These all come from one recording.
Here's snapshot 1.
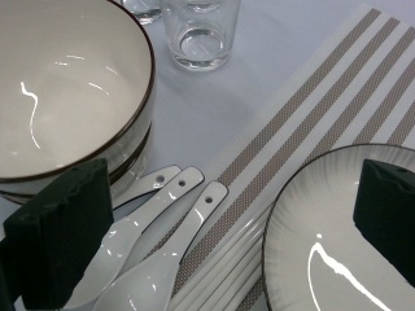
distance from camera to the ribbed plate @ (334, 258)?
The ribbed plate @ (334, 258) appears at a camera distance of 20.6 cm.
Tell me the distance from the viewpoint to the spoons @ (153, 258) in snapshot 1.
Measured from the camera, the spoons @ (153, 258) in snapshot 1 is 19.7 cm away.
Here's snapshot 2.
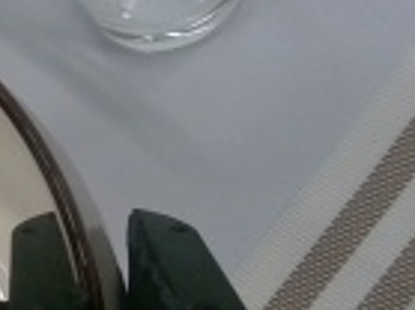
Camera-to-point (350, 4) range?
In this image, the depth of point (350, 4) is roughly 25.6 cm.
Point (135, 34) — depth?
The photo places point (135, 34) at a depth of 25.3 cm.
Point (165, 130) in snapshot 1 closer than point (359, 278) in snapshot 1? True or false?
false
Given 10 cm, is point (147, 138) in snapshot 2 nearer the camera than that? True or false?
false
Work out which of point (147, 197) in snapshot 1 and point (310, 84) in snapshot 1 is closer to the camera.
Of point (147, 197) in snapshot 1 and point (310, 84) in snapshot 1, the camera is closer to point (147, 197) in snapshot 1.
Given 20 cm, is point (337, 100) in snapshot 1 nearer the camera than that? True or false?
false
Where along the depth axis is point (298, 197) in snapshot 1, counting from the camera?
Point (298, 197) in snapshot 1 lies at roughly 21.1 cm from the camera.
